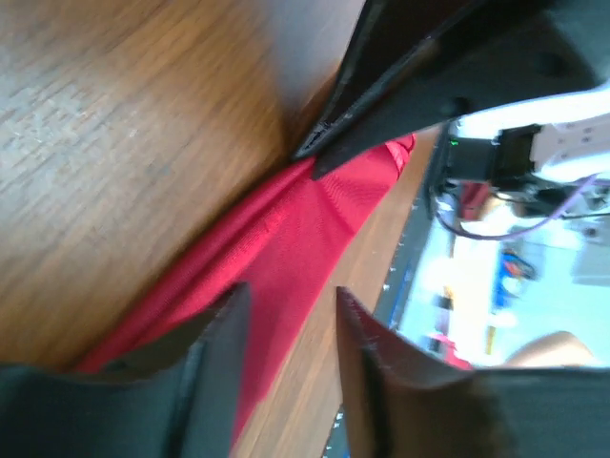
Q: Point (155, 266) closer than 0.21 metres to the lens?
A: yes
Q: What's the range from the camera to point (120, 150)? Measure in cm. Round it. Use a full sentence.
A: Measured from the camera, point (120, 150) is 10 centimetres away.
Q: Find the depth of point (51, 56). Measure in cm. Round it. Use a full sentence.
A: The camera sees point (51, 56) at a depth of 8 centimetres.
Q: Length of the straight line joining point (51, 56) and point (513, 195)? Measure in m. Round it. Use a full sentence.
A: Point (51, 56) and point (513, 195) sit about 0.53 metres from each other.
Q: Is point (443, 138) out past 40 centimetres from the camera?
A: yes
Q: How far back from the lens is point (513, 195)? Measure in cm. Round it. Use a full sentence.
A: Seen from the camera, point (513, 195) lies at a depth of 50 centimetres.
